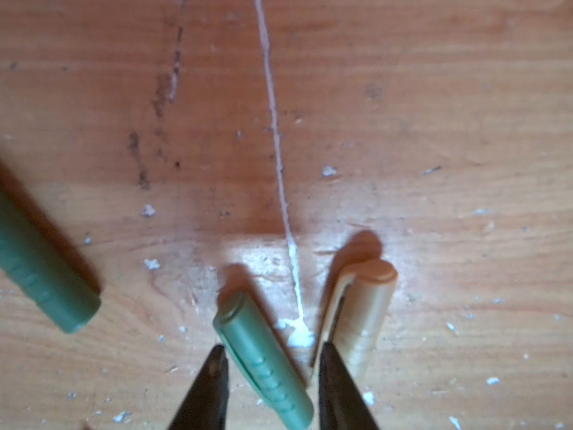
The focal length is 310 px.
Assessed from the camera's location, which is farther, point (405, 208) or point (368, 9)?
point (405, 208)

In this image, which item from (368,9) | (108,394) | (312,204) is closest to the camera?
(368,9)

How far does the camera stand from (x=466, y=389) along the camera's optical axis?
0.434ft

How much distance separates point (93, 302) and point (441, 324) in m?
0.117

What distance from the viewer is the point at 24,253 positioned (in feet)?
0.266

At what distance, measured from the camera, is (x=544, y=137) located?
8.9 centimetres

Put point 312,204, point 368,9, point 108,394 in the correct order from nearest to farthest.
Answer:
1. point 368,9
2. point 312,204
3. point 108,394

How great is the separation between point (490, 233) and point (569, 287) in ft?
0.126

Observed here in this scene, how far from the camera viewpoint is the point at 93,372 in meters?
0.114

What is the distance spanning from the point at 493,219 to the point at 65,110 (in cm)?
12.6

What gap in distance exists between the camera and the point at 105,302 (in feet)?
0.331

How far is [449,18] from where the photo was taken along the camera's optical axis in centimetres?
7.4

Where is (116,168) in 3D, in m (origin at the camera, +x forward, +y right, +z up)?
(0.082, -0.048, 0.012)

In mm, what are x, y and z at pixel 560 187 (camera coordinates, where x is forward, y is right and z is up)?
(96, 80, 8)

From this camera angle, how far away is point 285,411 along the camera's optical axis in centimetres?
11.6

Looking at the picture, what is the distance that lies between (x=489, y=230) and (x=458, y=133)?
0.108 feet

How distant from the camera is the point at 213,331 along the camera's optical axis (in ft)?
0.360

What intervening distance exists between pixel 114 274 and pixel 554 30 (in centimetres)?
13.7

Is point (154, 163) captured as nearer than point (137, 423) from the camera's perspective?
Yes

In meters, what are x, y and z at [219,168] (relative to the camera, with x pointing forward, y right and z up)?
(0.084, -0.019, 0.012)

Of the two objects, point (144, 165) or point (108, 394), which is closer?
point (144, 165)

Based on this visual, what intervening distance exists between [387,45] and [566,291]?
0.334ft

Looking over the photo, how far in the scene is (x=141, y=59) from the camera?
0.071 meters
